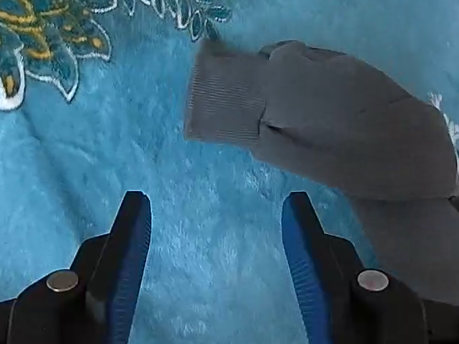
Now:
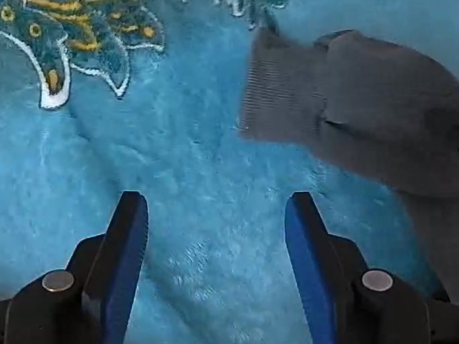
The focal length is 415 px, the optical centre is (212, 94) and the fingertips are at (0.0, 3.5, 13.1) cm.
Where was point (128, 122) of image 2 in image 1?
[77, 124]
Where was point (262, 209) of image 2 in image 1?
[202, 207]
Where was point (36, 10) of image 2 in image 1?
out of view
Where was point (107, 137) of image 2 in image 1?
[57, 138]
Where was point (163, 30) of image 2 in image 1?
[110, 42]
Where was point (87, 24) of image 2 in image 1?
[41, 35]
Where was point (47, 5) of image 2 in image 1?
[6, 17]
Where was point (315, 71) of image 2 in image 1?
[257, 78]
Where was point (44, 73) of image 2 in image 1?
[2, 78]
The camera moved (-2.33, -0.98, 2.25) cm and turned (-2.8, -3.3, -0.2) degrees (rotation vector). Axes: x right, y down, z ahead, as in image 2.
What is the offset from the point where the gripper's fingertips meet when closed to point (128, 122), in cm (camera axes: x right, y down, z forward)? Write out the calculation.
Same point in image 1: (77, 124)
Lens distortion: too large to triangulate
Depth by eye ≈ 24.2 cm
Right of the camera = (x - centre x) · depth / focal length = (128 - 212) · 24.2 / 415 = -4.9 cm
Down from the camera = (y - centre y) · depth / focal length = (122 - 94) · 24.2 / 415 = 1.6 cm
Offset = (right, down, depth) - fingertips = (-4.9, 1.6, 24.2) - (0.0, 3.5, 13.1) = (-4.9, -1.9, 11.1) cm
Between the fingers? no
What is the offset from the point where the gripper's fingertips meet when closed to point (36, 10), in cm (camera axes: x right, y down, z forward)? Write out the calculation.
Same point in image 1: out of view, so can't triangulate
Depth by eye ≈ 23.0 cm
Right of the camera ≈ -10.6 cm
Down from the camera ≈ -5.0 cm
Offset = (right, down, depth) - fingertips = (-10.6, -5.0, 23.0) - (0.0, 3.5, 13.1) = (-10.6, -8.5, 9.9) cm
Between the fingers? no
